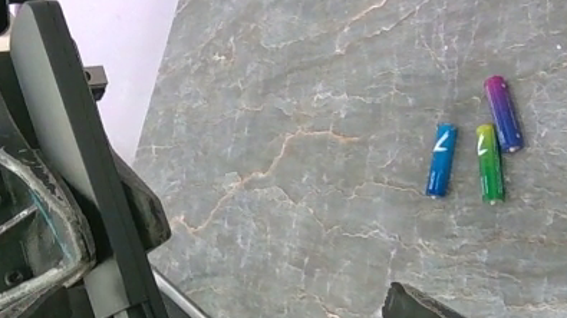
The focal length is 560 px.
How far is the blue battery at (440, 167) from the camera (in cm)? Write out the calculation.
Real size ≈ 4.3 cm
Endpoints: (435, 197), (448, 124)
Size in pixels = √((448 - 435)² + (197 - 124)²) = 74 px
Depth = focal length × real size / size in pixels = 560 × 4.3 / 74 = 32.5 cm
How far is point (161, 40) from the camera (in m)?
0.724
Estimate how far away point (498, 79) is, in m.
0.301
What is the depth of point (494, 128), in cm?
29.9
